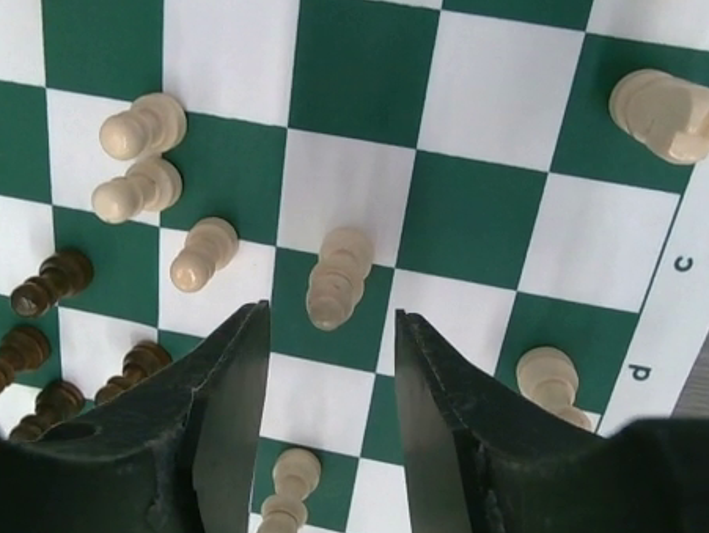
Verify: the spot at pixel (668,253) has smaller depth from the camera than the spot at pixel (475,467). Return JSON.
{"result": false}
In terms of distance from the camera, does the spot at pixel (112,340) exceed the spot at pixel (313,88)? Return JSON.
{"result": true}
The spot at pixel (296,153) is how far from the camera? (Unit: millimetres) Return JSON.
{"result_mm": 177}
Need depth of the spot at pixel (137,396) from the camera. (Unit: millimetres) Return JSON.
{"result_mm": 90}
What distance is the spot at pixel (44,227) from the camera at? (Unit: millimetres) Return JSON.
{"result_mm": 196}
